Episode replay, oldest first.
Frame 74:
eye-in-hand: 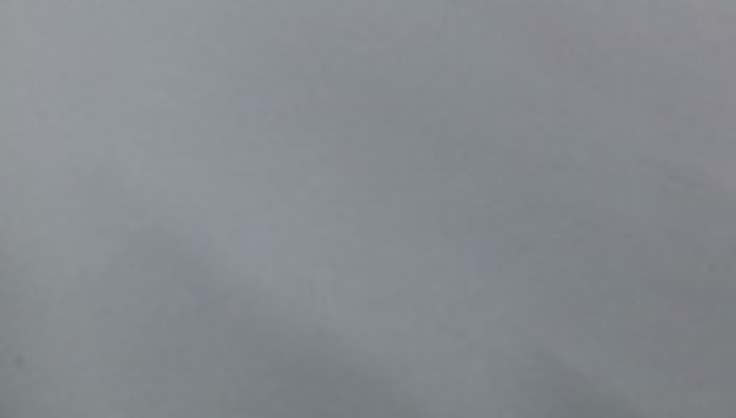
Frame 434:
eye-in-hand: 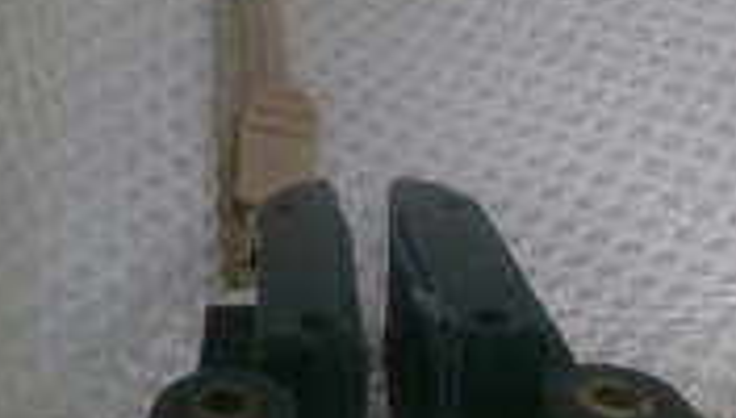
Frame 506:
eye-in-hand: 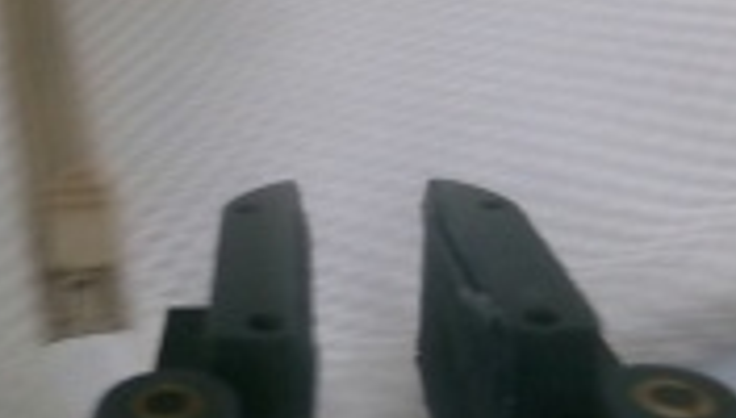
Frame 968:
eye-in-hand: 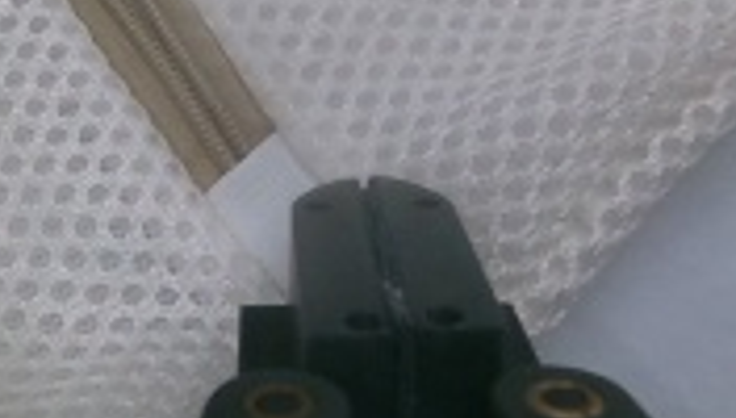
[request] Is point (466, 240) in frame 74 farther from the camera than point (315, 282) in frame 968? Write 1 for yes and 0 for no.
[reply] 1
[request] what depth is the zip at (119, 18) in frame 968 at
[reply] 0.114 meters
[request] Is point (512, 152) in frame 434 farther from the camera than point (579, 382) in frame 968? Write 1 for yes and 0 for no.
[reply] 1
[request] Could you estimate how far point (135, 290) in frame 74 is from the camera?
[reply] 0.137 meters
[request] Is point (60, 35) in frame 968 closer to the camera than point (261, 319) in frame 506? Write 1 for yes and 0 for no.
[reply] 0
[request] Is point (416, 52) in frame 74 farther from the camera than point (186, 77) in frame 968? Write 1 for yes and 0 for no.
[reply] 1
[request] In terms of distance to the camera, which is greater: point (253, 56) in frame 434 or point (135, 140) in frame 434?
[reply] point (253, 56) in frame 434
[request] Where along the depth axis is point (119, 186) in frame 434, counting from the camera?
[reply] 0.115 meters
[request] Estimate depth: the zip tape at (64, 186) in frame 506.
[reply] 0.143 meters
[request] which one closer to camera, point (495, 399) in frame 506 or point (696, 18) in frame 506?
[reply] point (495, 399) in frame 506
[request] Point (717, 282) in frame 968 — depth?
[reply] 0.125 meters
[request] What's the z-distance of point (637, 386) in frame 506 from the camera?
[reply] 0.070 meters
